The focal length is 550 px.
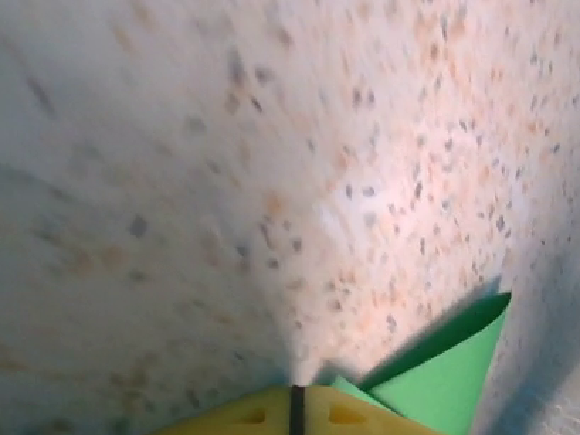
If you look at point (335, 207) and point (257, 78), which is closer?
point (257, 78)

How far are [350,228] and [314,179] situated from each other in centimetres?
1.5

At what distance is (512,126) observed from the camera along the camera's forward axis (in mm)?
119

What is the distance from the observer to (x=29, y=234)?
52 mm

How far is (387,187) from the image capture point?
9.3 cm

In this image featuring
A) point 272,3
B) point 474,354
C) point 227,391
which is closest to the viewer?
point 272,3

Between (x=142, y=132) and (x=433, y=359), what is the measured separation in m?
0.096

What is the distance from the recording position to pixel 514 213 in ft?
0.454

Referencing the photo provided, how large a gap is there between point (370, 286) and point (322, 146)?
0.112ft

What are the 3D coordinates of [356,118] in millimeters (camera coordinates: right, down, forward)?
(10, -14, 80)

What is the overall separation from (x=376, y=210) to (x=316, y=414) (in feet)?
0.114

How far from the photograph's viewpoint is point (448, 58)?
0.092m

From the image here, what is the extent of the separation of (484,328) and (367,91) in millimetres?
87

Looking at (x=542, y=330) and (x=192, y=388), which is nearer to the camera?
(x=192, y=388)

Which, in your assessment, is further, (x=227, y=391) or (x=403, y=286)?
(x=403, y=286)

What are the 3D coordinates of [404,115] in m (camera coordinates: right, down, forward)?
(0.019, -0.016, 0.089)

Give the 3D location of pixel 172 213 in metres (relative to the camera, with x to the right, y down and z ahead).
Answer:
(-0.013, -0.001, 0.063)

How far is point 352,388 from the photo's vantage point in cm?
10.7

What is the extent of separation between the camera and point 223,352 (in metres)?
0.078

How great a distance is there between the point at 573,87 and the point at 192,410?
4.68 inches

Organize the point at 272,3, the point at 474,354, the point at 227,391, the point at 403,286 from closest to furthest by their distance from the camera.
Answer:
the point at 272,3 < the point at 227,391 < the point at 403,286 < the point at 474,354

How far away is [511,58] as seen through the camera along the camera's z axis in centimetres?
10.8

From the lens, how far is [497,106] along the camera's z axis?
0.111 metres
